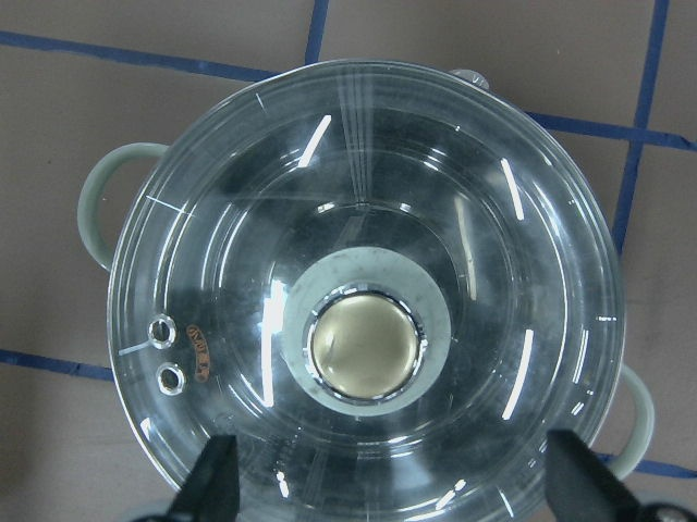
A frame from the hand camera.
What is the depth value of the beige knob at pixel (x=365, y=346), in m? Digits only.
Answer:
0.178
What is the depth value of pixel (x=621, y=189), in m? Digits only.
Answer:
0.362
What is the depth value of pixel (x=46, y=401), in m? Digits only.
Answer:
0.385
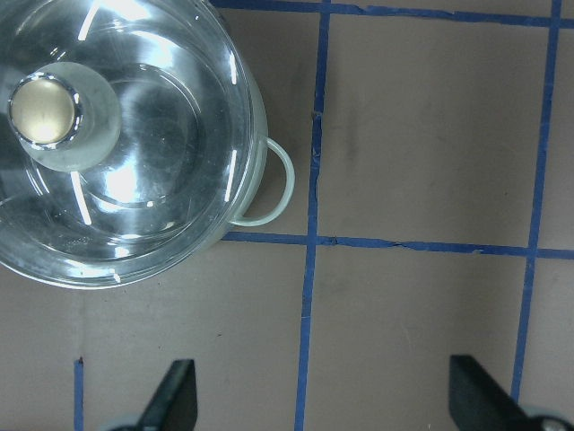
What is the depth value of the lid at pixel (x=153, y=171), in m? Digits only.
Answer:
0.385
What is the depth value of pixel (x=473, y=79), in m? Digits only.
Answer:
0.428
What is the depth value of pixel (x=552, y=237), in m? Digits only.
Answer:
0.441
